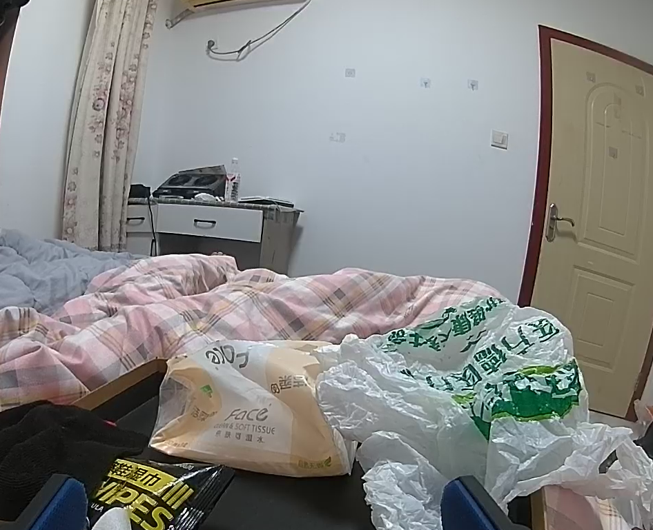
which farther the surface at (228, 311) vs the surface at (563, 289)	the surface at (563, 289)
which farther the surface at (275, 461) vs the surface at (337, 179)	the surface at (337, 179)
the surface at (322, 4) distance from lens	2.18 meters
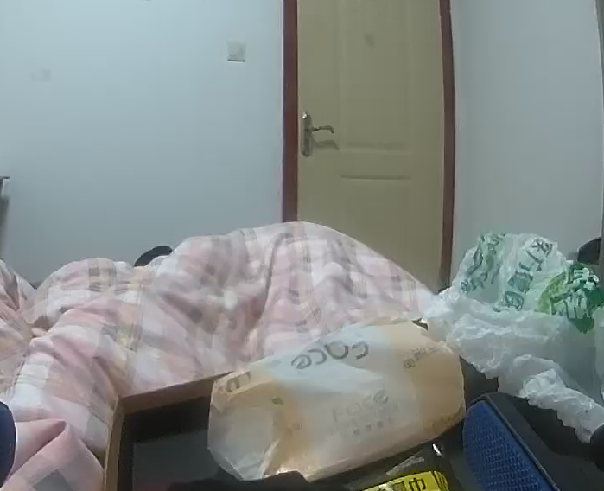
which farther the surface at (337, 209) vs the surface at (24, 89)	the surface at (337, 209)
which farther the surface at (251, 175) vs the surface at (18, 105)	the surface at (251, 175)
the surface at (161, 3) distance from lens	2.10 meters
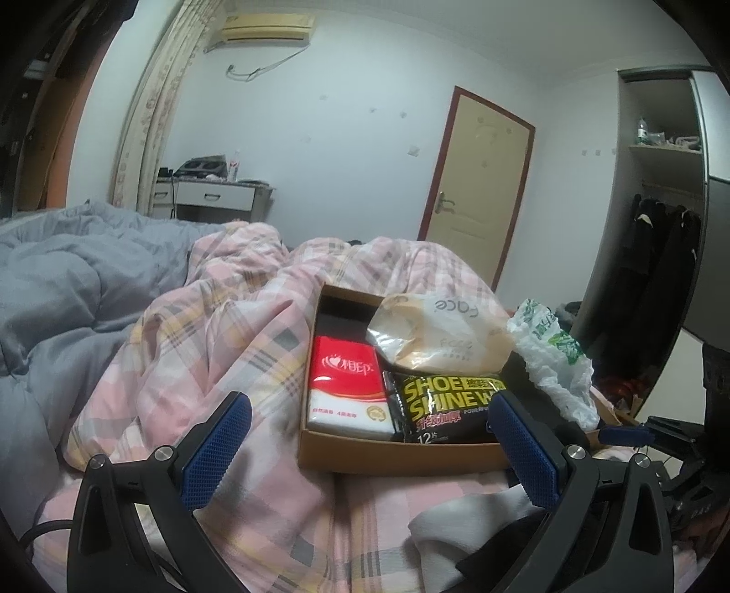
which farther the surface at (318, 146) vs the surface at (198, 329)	the surface at (318, 146)
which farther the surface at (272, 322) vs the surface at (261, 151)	the surface at (261, 151)
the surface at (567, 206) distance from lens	1.68 meters
